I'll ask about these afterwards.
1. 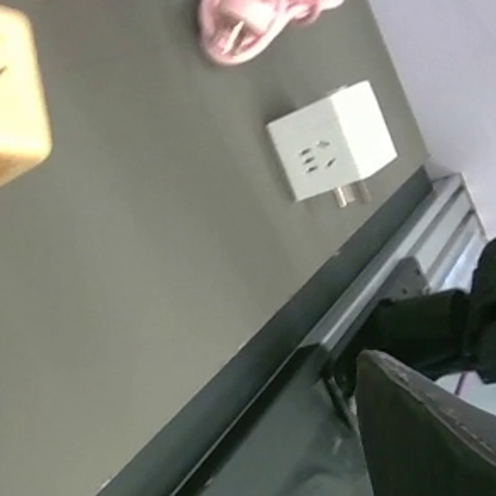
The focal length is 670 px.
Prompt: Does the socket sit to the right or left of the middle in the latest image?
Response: right

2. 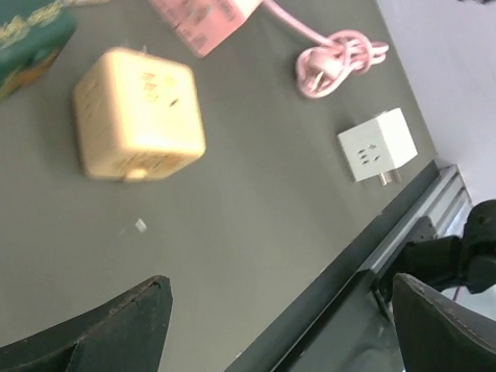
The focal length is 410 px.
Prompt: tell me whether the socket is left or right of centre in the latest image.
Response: right

